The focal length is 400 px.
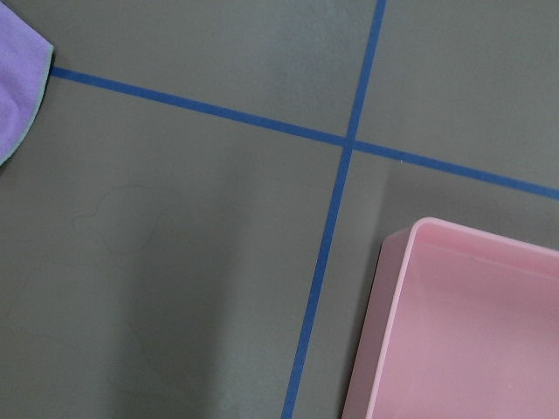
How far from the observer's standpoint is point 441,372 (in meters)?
0.400

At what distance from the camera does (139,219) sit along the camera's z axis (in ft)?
1.328

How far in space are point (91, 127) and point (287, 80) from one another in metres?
0.207

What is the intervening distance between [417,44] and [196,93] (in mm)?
240

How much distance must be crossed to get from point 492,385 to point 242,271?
27.3 cm

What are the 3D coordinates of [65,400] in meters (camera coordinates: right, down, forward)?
(-0.208, 0.185, 0.388)

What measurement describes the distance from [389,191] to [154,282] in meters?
0.255

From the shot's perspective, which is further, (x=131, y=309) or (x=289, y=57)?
(x=289, y=57)

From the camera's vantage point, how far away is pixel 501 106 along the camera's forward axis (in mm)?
429

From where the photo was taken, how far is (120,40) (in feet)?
1.373

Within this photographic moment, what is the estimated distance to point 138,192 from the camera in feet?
1.335

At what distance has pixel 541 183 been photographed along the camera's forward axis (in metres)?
0.424

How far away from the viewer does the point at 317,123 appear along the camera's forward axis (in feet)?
1.377

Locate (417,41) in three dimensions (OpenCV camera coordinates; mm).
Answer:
(146, -178, 431)

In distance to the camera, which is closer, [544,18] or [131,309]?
[131,309]

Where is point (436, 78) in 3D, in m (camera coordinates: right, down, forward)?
(0.165, -0.138, 0.428)

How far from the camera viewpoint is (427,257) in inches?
16.15

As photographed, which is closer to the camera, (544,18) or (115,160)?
(115,160)

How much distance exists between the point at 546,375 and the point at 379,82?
0.343 metres

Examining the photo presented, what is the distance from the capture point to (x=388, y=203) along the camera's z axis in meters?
0.416

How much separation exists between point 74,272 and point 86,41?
0.779 ft
